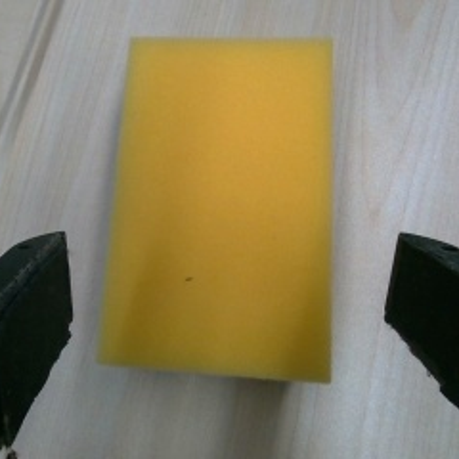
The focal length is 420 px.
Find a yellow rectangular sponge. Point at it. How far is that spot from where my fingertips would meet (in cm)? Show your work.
Where the fingertips would meet: pixel (228, 257), depth: about 11.4 cm
Yellow rectangular sponge: pixel (224, 196), depth: about 12.9 cm
Ahead = object depth - fingertip depth = 12.9 - 11.4 = 1.5 cm
Right of the fingertips: about 0.0 cm
Down from the fingertips: about -1.8 cm
Distance = sqrt(ahead^2 + right^2 + down^2) = sqrt(1.5^2 + 0.0^2 + (-1.8)^2) = 2.3 cm
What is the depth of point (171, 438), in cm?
14.9
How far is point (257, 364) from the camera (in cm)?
11.9
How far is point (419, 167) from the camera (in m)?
0.161
